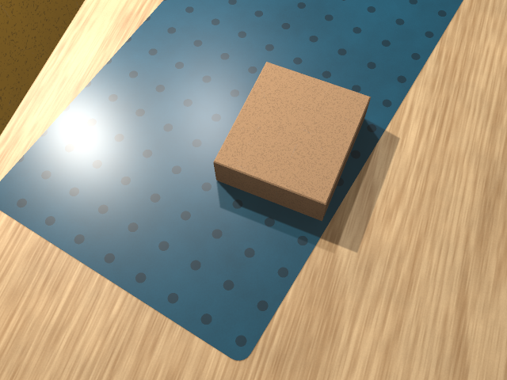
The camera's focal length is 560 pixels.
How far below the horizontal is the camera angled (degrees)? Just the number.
64

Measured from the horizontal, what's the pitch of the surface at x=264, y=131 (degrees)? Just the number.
0

